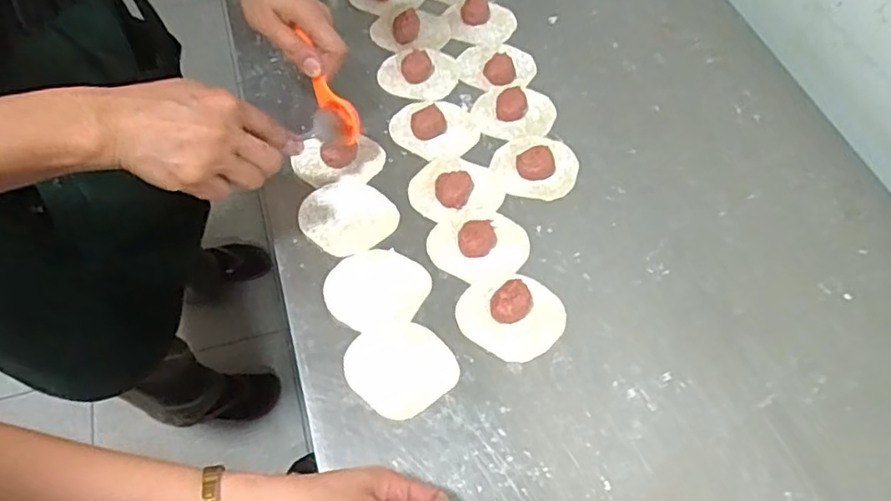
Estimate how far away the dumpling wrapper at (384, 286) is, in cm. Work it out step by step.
Edges: (322, 288), (432, 288)
Real size ≈ 9.4 cm
Size in the image = 432 - 322 = 110 px
Focal length ≈ 620 px
Distance = focal length · real size / size in the image = 620 · 9.4 / 110 = 53.0 cm
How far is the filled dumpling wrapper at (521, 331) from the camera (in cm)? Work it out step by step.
Edges: (454, 317), (566, 317)
Real size ≈ 9.3 cm
Size in the image = 566 - 454 = 112 px
Distance = focal length · real size / size in the image = 620 · 9.3 / 112 = 51.5 cm
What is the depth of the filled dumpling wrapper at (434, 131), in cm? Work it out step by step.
Edges: (391, 137), (477, 126)
Real size ≈ 8.9 cm
Size in the image = √((477 - 391)² + (137 - 126)²) = 87 px
Distance = focal length · real size / size in the image = 620 · 8.9 / 87 = 63.4 cm
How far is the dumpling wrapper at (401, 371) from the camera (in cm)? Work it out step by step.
Edges: (360, 398), (438, 337)
Real size ≈ 7.9 cm
Size in the image = √((438 - 360)² + (398 - 337)²) = 99 px
Distance = focal length · real size / size in the image = 620 · 7.9 / 99 = 49.5 cm
